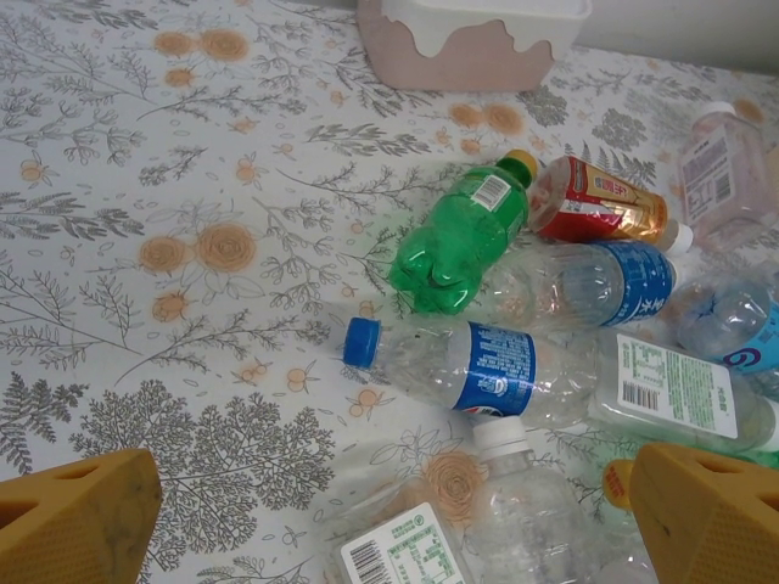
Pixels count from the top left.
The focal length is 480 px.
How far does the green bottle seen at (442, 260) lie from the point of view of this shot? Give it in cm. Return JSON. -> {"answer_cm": 30.6}
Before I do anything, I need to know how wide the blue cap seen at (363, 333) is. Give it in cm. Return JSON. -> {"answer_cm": 1.8}
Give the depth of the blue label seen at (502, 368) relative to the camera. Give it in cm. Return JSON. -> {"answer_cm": 28.4}
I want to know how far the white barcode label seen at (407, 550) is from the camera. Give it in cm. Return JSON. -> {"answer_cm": 24.2}
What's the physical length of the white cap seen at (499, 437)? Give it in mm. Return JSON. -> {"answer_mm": 29}
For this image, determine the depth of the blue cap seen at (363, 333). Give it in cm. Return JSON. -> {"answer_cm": 29.0}
